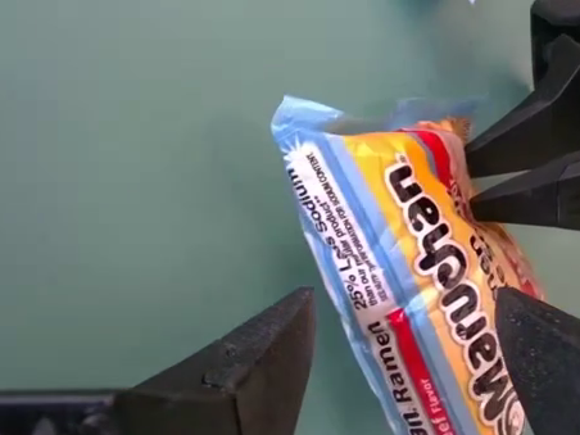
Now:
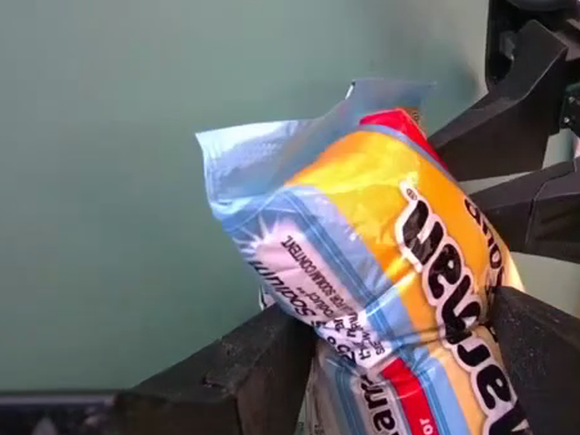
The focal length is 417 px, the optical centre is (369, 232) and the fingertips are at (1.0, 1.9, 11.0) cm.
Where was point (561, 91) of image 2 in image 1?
out of view
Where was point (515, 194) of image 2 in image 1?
[543, 177]
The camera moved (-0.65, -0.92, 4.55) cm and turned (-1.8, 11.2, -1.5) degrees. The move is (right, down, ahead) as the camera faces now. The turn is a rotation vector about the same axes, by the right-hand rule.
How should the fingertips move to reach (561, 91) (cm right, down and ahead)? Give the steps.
Same point in image 1: out of view, so can't triangulate
Depth ≈ 15.9 cm
Right of the camera = (x - centre x) * depth / focal length = (561 - 369) * 15.9 / 417 = 7.3 cm
Down from the camera = (y - centre y) * depth / focal length = (91 - 232) * 15.9 / 417 = -5.4 cm
From the fingertips = (right, down, depth) - fingertips = (7.3, -5.4, 15.9) - (1.0, 1.9, 11.0) = (6.3, -7.3, 4.9) cm
If I closed now, would that point be between the fingertips? no
